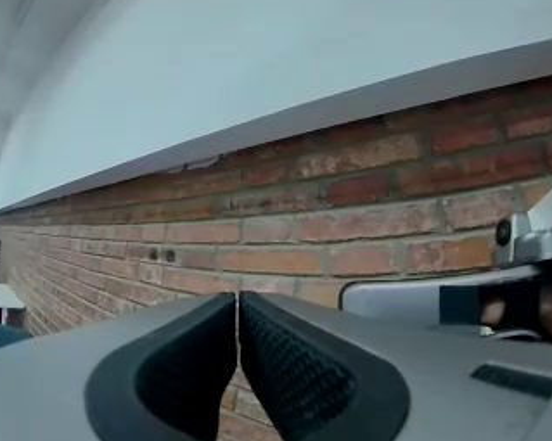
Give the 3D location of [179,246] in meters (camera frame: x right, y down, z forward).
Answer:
(-0.244, 0.072, 0.648)

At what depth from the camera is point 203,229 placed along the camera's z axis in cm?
61.6

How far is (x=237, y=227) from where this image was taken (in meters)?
0.57

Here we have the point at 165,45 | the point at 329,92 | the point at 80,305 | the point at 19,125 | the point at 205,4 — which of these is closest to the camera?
the point at 329,92

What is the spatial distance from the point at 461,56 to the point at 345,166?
0.850 ft

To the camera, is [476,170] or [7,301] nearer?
[476,170]

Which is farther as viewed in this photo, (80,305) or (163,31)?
(80,305)

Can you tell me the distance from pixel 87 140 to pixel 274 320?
97.2 centimetres

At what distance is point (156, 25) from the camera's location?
65.0 centimetres

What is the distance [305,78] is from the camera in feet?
1.20

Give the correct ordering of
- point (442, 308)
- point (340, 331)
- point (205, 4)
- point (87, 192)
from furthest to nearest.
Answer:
point (87, 192) → point (205, 4) → point (442, 308) → point (340, 331)

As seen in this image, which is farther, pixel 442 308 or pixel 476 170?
pixel 476 170

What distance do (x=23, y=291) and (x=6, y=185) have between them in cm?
125.1

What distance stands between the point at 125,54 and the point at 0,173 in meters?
3.17

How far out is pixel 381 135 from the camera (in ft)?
1.46

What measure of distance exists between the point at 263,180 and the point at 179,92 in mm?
282

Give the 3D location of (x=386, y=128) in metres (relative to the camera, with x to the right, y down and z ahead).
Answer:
(0.202, -0.157, 0.441)

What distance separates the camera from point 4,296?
130.9cm

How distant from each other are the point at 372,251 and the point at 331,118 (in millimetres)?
231

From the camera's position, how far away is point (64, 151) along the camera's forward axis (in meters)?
0.87

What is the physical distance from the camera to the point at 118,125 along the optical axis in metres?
0.64

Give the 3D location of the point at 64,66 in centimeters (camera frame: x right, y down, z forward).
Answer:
(-149.9, -105.1, 128.8)

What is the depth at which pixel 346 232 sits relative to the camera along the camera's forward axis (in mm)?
461
